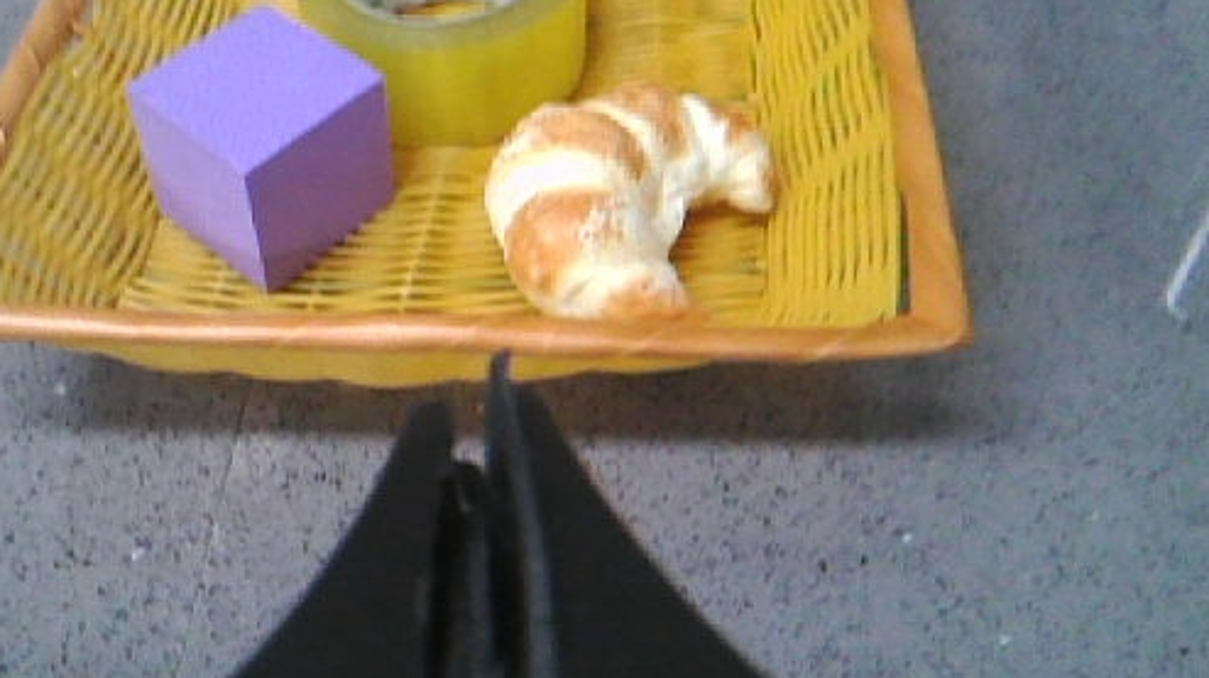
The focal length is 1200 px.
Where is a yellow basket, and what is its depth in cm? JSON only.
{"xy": [42, 245], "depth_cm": 37.2}
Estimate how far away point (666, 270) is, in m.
0.353
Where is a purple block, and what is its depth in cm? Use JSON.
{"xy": [260, 123], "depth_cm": 36.3}
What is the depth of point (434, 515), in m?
0.089
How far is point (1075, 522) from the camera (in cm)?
34.3
